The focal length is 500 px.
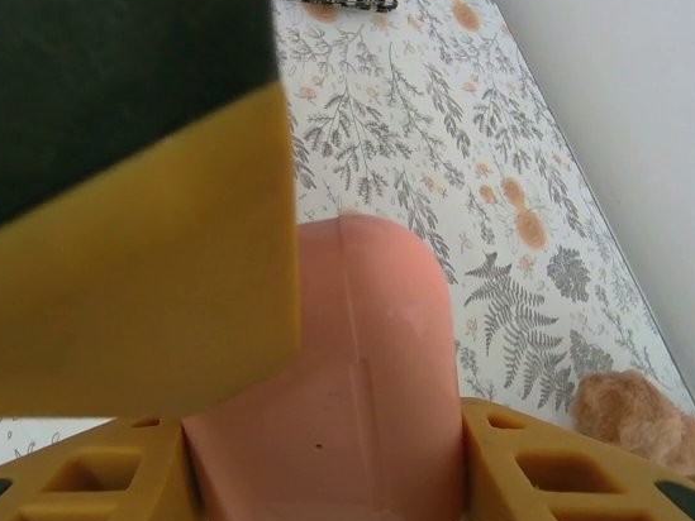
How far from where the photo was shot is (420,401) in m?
0.072

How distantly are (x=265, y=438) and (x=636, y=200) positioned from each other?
2.086ft

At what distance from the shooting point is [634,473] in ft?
0.221

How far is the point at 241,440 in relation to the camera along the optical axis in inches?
2.82

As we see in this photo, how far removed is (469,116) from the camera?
0.506m

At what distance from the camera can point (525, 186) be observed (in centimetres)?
51.3

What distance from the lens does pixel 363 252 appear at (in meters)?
0.070

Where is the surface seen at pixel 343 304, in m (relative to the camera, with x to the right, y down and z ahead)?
(-0.001, 0.006, 0.067)

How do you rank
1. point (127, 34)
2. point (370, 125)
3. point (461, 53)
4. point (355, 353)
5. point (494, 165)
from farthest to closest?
point (461, 53)
point (494, 165)
point (370, 125)
point (355, 353)
point (127, 34)

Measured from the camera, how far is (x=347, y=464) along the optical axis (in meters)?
0.073

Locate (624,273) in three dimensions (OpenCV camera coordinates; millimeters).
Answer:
(300, 14, 549)

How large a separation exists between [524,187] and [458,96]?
115 mm

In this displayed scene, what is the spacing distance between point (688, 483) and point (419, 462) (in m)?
0.034

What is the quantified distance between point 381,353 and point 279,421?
0.69 inches

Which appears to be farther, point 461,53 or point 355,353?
point 461,53

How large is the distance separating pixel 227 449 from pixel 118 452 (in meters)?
0.016

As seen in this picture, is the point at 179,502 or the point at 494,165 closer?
the point at 179,502

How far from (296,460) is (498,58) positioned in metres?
0.590

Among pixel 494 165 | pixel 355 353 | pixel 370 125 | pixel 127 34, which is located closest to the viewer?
pixel 127 34

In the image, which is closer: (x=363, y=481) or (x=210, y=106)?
(x=210, y=106)

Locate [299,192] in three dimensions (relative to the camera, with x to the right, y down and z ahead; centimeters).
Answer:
(-3.6, -5.1, 37.2)

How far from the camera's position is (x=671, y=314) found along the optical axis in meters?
0.589

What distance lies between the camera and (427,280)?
0.072m
